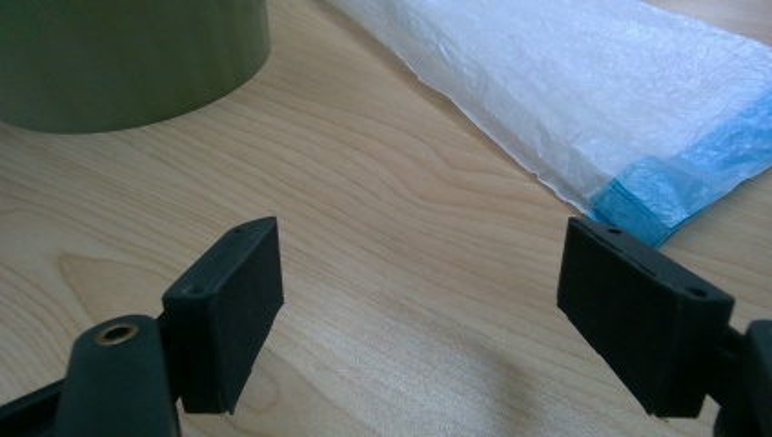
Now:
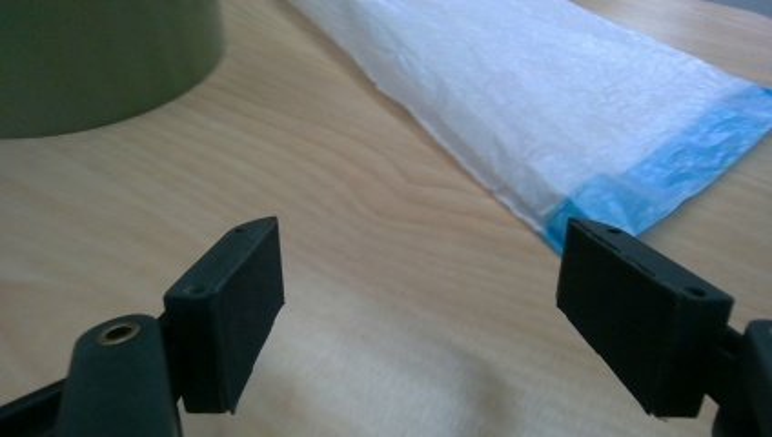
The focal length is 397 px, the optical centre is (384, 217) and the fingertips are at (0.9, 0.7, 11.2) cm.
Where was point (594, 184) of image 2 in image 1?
[643, 166]
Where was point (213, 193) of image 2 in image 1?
[264, 180]
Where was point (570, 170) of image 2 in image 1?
[617, 152]
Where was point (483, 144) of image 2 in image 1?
[525, 129]
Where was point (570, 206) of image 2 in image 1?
[618, 188]
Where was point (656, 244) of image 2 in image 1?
[710, 228]
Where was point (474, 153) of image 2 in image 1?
[516, 139]
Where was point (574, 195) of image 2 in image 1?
[621, 177]
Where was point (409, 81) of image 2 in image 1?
[449, 71]
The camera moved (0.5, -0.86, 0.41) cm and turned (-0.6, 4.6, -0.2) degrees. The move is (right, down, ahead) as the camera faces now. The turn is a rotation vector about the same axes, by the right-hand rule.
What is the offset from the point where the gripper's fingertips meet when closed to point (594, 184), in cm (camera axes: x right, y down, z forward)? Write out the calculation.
In image 1: (643, 166)
Lens distortion: small
With the camera's turn undone = (643, 166) rotated by (0.6, -4.6, 0.2) degrees = (600, 165)
Parallax in y = 165 - 184 = -19 px
Pixels from centre = 165 - 217 = -52 px
Depth = (focal length * move down - pixels from centre * move ahead) / parallax = (397 * (-0.86) - (-52) * 0.41) / (-19) = (-341.42 - (-21.32)) / (-19) = -320.1 / (-19) = 16.8 cm
Right of the camera = (x - centre x) * depth / focal length = (594 - 384) * 16.8 / 397 = 8.9 cm
Down from the camera = (y - centre y) * depth / focal length = (184 - 217) * 16.8 / 397 = -1.4 cm
From the fingertips = (right, down, depth) - fingertips = (8.9, -1.4, 16.8) - (0.9, 0.7, 11.2) = (8.0, -2.1, 5.6) cm
Between the fingers? no
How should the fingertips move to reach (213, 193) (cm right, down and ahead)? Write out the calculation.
In image 1: (264, 180)
Lens distortion: small
With the camera's turn undone = (264, 180) rotated by (0.6, -4.6, 0.2) degrees = (228, 174)
Parallax in y = 174 - 193 = -19 px
Pixels from centre = 174 - 217 = -43 px
Depth = (focal length * move down - pixels from centre * move ahead) / parallax = (397 * (-0.86) - (-43) * 0.41) / (-19) = (-341.42 - (-17.63)) / (-19) = -323.79 / (-19) = 17.0 cm
Right of the camera = (x - centre x) * depth / focal length = (213 - 384) * 17.0 / 397 = -7.3 cm
Down from the camera = (y - centre y) * depth / focal length = (193 - 217) * 17.0 / 397 = -1.0 cm
From the fingertips = (right, down, depth) - fingertips = (-7.3, -1.0, 17.0) - (0.9, 0.7, 11.2) = (-8.2, -1.7, 5.8) cm
Between the fingers? no
